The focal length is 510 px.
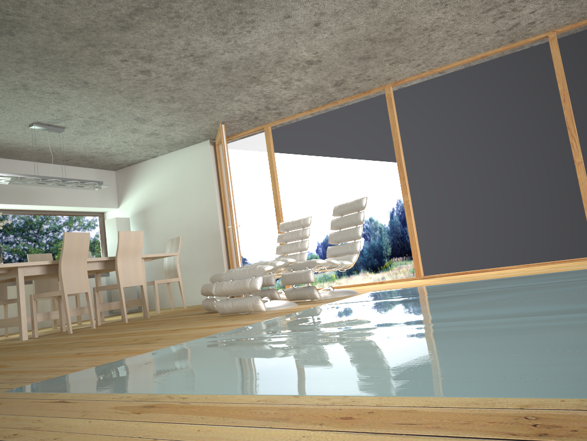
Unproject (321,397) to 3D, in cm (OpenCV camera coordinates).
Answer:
(7, 46, 122)

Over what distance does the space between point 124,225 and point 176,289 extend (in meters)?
1.38

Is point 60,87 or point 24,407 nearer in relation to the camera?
point 24,407

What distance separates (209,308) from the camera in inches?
206

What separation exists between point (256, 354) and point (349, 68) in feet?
14.1

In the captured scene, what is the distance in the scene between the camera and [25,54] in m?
4.38

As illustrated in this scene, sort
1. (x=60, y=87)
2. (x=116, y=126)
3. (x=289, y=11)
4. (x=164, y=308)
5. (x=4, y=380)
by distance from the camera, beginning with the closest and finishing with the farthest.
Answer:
(x=4, y=380)
(x=289, y=11)
(x=60, y=87)
(x=116, y=126)
(x=164, y=308)

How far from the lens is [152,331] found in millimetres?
3905

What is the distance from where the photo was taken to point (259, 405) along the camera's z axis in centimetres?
122

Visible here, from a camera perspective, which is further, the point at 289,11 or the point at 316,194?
the point at 316,194

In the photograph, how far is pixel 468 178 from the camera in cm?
585

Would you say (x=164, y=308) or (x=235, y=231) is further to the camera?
(x=164, y=308)

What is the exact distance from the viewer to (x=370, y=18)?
15.0 feet

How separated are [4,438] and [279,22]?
3885 millimetres

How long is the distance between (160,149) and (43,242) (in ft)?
7.73

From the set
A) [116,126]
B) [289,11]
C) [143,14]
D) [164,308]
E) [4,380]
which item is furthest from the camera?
[164,308]

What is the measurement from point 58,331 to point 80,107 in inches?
101

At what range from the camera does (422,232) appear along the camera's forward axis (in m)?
6.11

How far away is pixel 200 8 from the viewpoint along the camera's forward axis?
402cm

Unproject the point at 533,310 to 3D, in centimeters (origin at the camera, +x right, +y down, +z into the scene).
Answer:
(103, 45, 217)

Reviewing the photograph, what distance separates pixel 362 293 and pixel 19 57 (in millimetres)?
3767

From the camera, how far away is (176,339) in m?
3.05

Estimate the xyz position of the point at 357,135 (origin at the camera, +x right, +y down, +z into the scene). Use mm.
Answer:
(832, -909, 6613)
